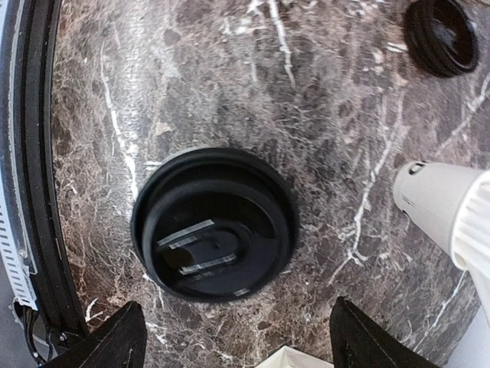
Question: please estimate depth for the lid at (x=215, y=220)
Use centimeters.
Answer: 11.7 centimeters

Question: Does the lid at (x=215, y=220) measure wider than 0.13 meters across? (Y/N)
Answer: N

